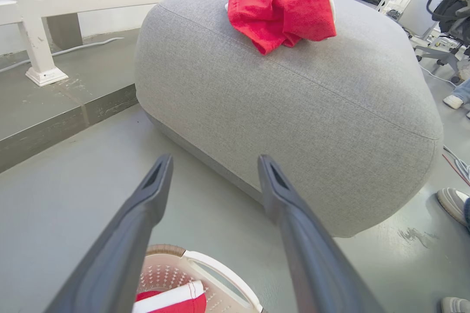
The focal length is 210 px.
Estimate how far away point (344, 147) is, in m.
0.29
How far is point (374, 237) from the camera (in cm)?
53.0
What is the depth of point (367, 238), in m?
0.52
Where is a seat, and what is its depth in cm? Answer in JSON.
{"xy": [300, 112], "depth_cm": 29.6}
